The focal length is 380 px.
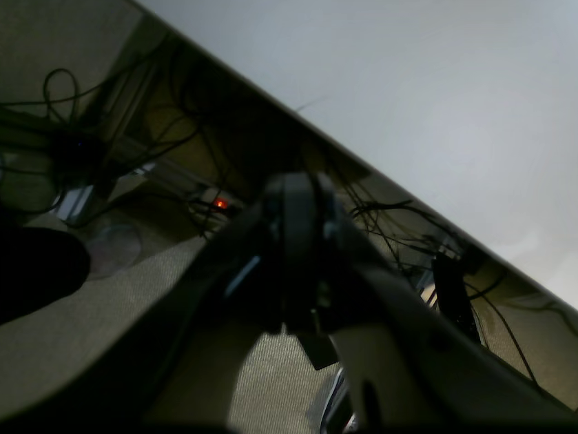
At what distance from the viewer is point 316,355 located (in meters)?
0.924

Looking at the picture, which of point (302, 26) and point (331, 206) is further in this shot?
point (302, 26)

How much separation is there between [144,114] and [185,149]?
0.420 feet

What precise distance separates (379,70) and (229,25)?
0.228ft

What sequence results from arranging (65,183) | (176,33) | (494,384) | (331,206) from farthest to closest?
1. (65,183)
2. (176,33)
3. (331,206)
4. (494,384)

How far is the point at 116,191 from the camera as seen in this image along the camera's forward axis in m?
0.896

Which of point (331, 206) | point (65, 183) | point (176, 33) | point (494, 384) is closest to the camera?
point (494, 384)

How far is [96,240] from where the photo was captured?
2.788ft

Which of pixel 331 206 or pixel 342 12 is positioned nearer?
pixel 331 206

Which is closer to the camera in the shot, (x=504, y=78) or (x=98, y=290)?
(x=504, y=78)

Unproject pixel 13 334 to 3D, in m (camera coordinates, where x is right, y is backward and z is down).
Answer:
(-0.664, -0.902, 0.283)

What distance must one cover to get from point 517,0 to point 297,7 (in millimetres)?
101

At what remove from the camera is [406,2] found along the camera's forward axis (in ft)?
0.551

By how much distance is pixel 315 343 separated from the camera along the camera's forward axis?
92.3 centimetres

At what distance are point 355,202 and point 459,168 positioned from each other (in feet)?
2.608

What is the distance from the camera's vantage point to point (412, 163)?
17.3 centimetres

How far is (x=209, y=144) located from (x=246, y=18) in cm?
78.8

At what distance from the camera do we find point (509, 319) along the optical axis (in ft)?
3.346

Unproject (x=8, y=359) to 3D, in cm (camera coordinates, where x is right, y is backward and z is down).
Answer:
(-68.0, -90.6, 34.7)

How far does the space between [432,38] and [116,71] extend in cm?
90.3

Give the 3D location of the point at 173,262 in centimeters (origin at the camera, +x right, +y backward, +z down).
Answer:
(-27.8, -90.8, 11.0)

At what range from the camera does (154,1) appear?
0.535 feet

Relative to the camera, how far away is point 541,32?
0.565 ft
